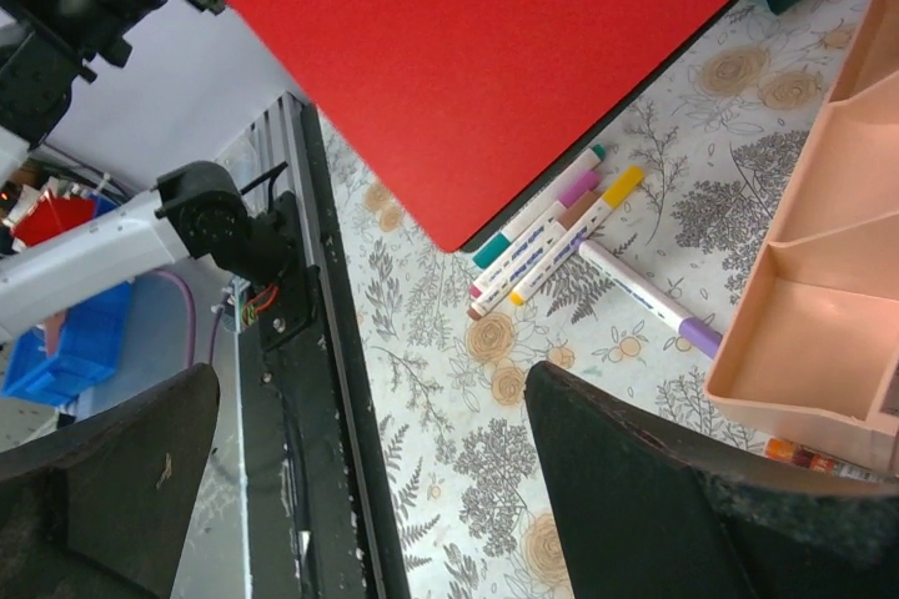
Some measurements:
1. Identify whether the peach file rack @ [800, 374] is left or right of the gripper in the image.
A. right
B. left
A
2. how far ahead of the gripper tips is the peach file rack along its axis
A. 6.3cm
B. 12.9cm
A
